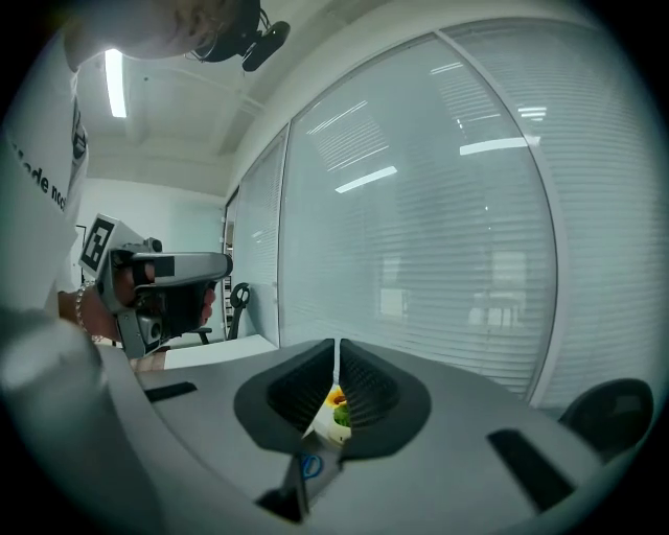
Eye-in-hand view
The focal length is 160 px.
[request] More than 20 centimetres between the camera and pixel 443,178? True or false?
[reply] True.
